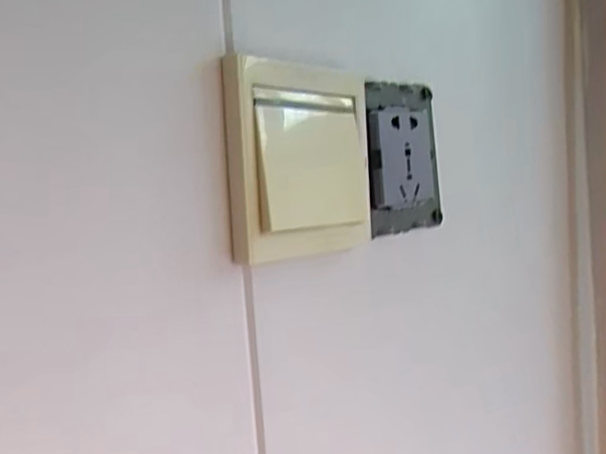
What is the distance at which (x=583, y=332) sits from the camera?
528 millimetres

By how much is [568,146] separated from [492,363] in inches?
8.10

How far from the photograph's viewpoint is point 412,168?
330 mm

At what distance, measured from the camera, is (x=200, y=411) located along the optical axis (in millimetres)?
295

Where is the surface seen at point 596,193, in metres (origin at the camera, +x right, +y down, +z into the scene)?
(0.256, -0.029, 0.524)

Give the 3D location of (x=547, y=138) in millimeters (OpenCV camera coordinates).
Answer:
(213, -77, 521)

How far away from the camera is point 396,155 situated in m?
0.321

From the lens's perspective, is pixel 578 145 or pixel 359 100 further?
pixel 578 145

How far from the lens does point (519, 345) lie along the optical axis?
0.479 metres

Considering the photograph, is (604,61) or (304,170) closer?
(304,170)

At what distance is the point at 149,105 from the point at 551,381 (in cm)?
39.3

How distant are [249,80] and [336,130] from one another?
62mm

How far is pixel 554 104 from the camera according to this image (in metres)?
0.531

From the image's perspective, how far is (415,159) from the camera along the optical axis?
0.332 meters

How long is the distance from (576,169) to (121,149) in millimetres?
409

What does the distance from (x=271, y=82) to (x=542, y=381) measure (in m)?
0.370

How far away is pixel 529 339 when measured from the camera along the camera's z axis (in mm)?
480

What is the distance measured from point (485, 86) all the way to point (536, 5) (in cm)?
10.2

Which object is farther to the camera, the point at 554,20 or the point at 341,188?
the point at 554,20

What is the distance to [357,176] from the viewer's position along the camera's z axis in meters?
0.290

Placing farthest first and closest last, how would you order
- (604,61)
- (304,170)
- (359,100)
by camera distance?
(604,61) > (359,100) > (304,170)

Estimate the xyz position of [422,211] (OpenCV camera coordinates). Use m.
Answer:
(0.069, -0.009, 0.344)

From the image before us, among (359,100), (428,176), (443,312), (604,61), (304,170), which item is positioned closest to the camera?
(304,170)
